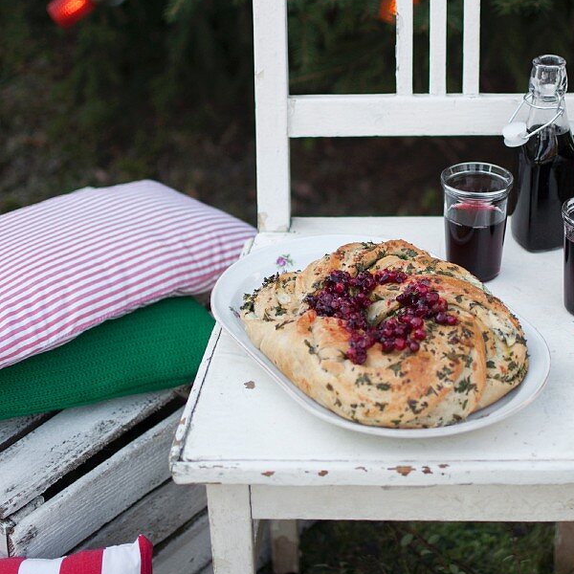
depth of the white oval platter ... 145 centimetres
the drinking glass with red drink near x=475, y=216 length ... 11 centimetres
the glass bottle with swing top or the baked bread wreath farther away ... the glass bottle with swing top
the drinking glass with red drink near x=475, y=216 span across ... 6 centimetres
